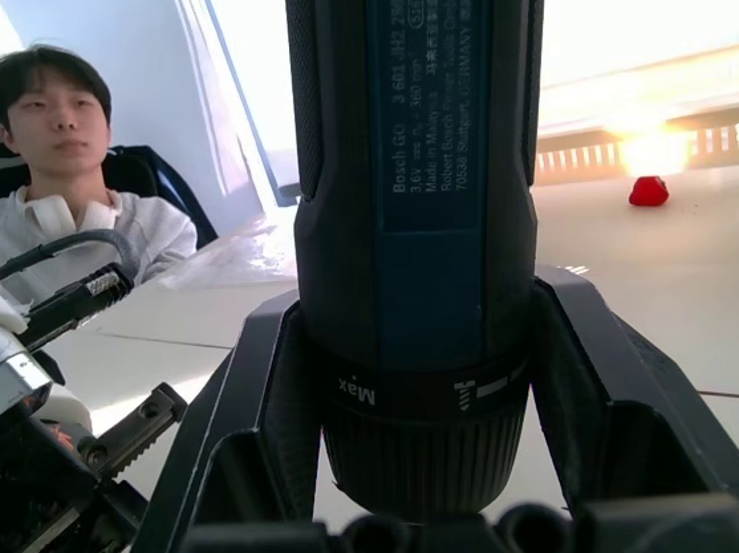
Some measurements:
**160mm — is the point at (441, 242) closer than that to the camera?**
yes

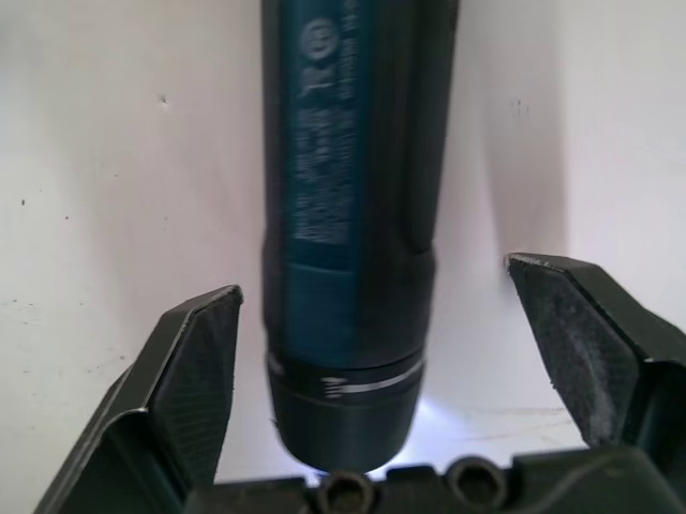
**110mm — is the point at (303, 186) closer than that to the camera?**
yes

